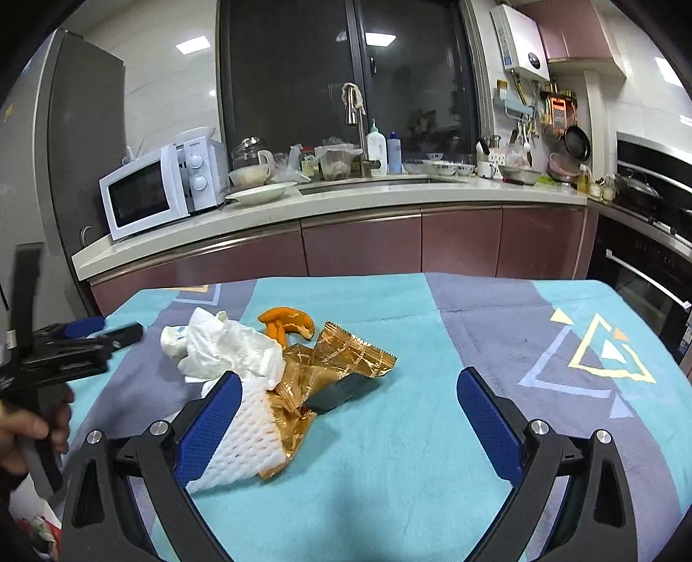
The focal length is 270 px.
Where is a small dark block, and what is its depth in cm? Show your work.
Pixel: (341, 391)
Opposite edges: (309, 409), (372, 377)
Span in pixels = √((372 - 309)² + (409 - 377)²) = 71 px
Real span ≈ 5.8 cm
Distance from the camera = focal length · real span / span in pixels = 270 · 5.8 / 71 = 22.1 cm
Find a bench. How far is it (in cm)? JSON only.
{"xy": [432, 432], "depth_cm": 17.7}
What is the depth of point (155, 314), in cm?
36.9
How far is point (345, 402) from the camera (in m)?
0.212
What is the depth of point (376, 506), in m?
0.132
